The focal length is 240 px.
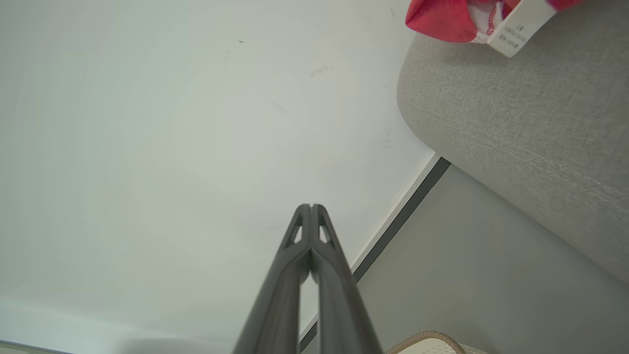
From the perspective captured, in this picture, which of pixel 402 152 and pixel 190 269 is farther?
pixel 190 269

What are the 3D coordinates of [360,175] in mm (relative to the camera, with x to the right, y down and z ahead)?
(139, -58, 650)

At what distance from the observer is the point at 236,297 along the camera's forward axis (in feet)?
2.716

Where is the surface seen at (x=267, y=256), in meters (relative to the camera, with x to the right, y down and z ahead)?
(-0.137, 0.190, 0.751)

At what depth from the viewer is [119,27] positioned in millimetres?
432

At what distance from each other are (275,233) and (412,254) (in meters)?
0.407

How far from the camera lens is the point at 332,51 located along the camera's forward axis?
1.628ft

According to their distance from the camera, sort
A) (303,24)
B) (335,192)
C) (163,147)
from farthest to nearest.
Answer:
(335,192) → (163,147) → (303,24)

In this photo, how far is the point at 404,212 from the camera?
723 millimetres

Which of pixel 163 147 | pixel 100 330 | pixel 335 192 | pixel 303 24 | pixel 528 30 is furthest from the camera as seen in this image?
pixel 100 330

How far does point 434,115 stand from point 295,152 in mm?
359

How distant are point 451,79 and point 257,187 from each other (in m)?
0.489

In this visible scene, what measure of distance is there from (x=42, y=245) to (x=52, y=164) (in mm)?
284

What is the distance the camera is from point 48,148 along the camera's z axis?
51.9 centimetres

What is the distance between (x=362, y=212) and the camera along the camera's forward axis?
28.10 inches

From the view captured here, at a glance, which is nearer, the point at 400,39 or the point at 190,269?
the point at 400,39

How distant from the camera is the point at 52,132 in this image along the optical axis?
50.3 centimetres

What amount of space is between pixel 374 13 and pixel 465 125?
375 mm

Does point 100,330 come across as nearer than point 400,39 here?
No

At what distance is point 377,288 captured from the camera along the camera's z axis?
0.771m

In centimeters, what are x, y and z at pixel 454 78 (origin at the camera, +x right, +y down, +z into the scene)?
(16.0, -13.0, 25.4)

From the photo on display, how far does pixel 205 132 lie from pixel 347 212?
0.434m

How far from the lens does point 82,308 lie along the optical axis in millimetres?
780
